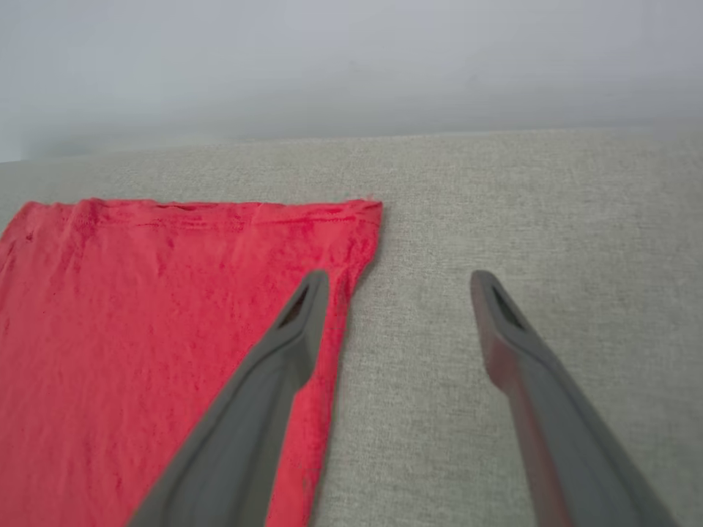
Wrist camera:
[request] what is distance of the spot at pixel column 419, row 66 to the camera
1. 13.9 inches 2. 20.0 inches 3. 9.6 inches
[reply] 1
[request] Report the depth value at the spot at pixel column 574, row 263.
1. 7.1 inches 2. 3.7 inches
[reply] 1
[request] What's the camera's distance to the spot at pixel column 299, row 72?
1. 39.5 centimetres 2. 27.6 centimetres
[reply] 1
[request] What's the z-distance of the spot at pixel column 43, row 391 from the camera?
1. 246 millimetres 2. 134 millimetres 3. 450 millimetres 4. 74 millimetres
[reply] 1
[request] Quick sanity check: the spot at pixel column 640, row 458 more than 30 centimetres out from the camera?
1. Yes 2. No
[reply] 2
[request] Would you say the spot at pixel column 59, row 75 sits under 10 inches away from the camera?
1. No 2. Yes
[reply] 1
